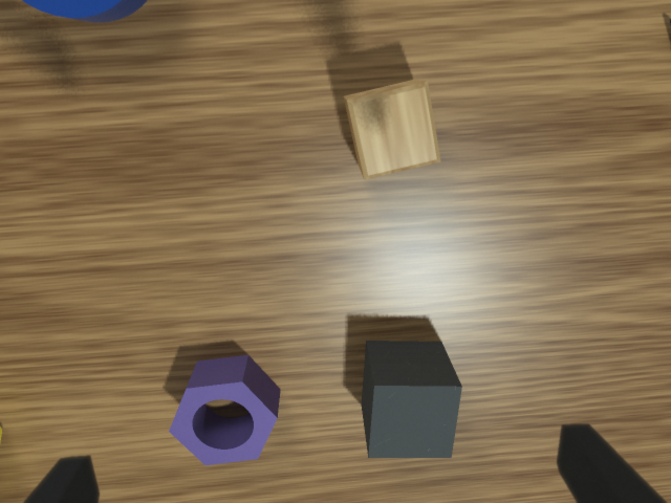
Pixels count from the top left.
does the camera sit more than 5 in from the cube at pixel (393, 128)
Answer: yes
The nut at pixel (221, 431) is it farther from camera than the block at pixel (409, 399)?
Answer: yes
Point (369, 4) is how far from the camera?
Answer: Its depth is about 0.178 m.
